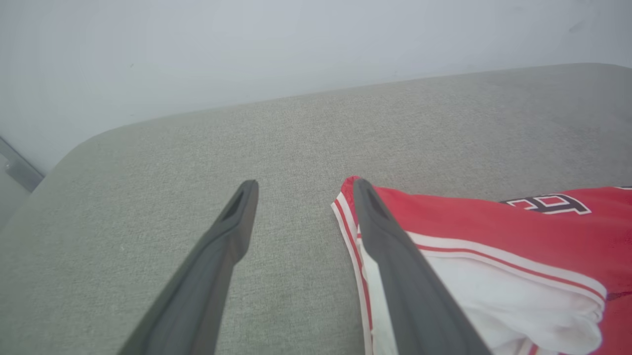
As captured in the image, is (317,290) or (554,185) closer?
(317,290)

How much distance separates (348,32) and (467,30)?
279mm

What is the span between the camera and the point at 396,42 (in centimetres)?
54.0

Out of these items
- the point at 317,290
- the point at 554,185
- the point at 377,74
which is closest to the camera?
the point at 317,290

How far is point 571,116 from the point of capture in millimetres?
315

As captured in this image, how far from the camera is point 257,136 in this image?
1.093 ft

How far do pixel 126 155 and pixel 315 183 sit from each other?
0.922ft

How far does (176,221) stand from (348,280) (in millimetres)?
177

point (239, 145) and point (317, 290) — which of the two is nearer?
point (317, 290)

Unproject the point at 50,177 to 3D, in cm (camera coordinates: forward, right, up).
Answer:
(33.1, -39.0, -1.3)

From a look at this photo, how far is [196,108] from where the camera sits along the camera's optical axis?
576 mm

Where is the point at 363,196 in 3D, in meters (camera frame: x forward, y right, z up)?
(0.092, 0.017, -0.011)

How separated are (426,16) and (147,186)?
60.1cm

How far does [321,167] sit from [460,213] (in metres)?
0.141

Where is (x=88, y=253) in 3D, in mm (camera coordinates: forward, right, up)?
(224, -223, -83)

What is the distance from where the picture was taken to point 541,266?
17.0 cm

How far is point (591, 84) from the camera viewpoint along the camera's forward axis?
376 millimetres

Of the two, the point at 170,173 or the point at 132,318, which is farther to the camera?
the point at 170,173

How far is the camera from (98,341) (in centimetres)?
17.0

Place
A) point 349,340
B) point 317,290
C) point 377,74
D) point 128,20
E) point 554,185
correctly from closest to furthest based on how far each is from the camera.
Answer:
1. point 349,340
2. point 317,290
3. point 554,185
4. point 128,20
5. point 377,74

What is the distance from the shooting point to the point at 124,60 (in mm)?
482

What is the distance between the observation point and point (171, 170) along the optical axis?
29.5 centimetres

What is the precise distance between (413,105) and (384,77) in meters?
0.266
